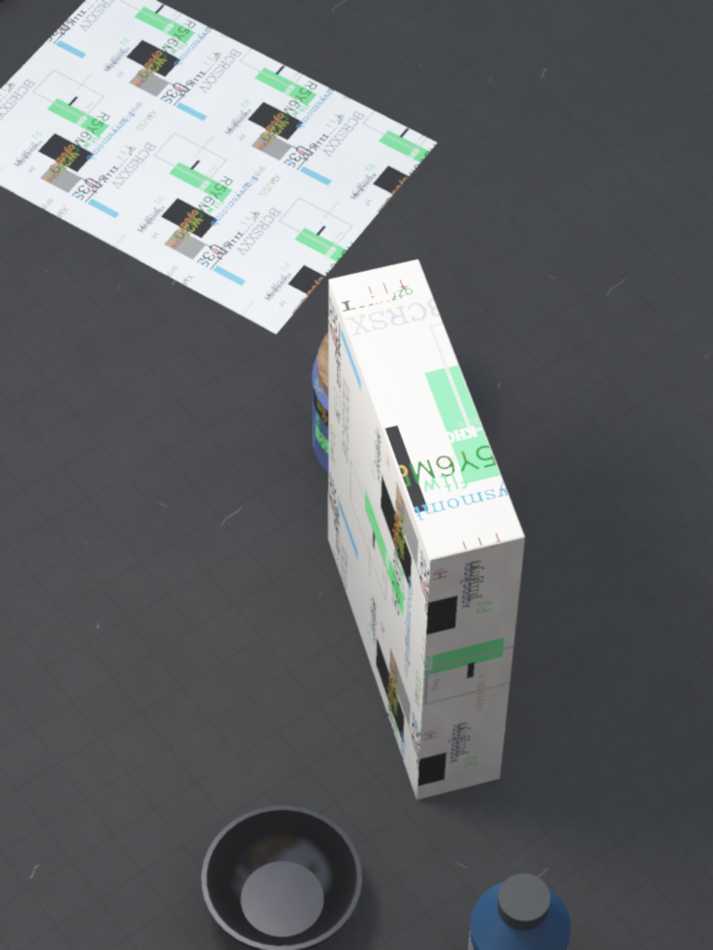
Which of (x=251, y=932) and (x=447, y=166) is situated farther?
(x=447, y=166)

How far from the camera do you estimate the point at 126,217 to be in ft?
7.04

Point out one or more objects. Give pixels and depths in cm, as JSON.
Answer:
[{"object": "box", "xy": [421, 528], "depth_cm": 165.8}, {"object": "bowl", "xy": [281, 879], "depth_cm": 184.8}]

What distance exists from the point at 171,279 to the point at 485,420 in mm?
251

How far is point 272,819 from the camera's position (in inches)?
72.70

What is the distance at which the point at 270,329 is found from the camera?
2089mm

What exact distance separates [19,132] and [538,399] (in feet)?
1.45

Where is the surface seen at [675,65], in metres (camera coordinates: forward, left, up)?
(2.231, -0.239, 0.307)

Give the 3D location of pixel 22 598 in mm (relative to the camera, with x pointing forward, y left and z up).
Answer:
(1964, 220, -82)

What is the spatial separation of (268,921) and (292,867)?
1.55 inches

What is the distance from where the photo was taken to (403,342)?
173.0 centimetres

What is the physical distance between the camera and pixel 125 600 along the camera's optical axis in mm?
1964

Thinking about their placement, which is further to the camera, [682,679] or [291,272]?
[291,272]

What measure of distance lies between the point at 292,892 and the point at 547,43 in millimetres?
730

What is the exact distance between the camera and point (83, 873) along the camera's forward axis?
6.080 ft

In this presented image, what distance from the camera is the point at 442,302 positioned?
82.84 inches

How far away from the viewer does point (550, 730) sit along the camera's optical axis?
191.3 centimetres

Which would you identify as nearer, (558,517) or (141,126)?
(558,517)
